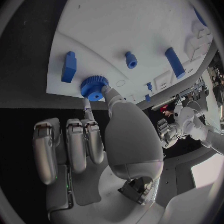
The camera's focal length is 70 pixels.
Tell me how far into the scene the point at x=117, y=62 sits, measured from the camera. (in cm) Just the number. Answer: 8.4
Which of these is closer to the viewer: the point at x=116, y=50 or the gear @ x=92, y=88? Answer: point at x=116, y=50
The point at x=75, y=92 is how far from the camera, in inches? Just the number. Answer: 5.4
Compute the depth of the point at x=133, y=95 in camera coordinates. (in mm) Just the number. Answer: 243
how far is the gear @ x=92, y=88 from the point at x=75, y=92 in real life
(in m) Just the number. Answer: 0.047
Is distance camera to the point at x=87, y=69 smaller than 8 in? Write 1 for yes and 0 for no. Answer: 1
